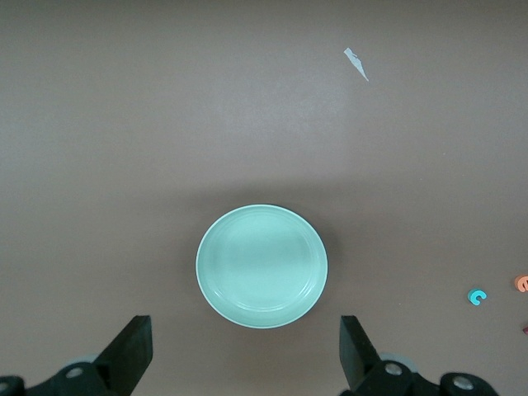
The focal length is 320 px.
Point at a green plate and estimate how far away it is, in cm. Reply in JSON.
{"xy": [262, 264], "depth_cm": 49.8}
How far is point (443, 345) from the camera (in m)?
0.522
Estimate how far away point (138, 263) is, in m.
0.505
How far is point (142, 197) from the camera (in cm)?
48.7
